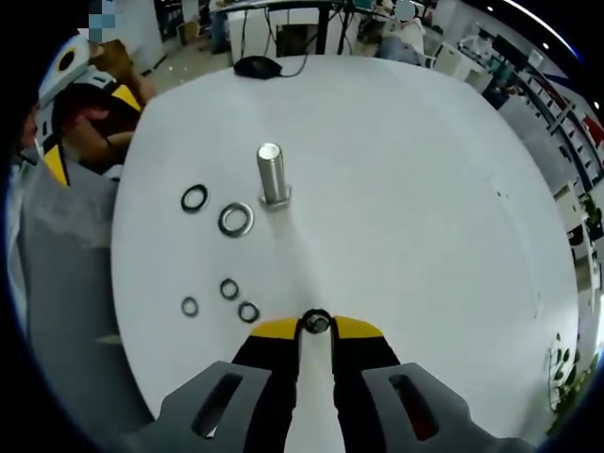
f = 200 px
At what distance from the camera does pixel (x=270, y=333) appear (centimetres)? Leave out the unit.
8.4

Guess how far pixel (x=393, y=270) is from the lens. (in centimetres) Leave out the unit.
17.4

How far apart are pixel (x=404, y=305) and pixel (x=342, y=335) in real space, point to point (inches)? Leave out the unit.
4.3

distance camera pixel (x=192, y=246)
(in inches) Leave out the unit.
6.7

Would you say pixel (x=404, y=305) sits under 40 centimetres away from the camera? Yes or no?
yes

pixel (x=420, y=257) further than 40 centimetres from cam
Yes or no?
no

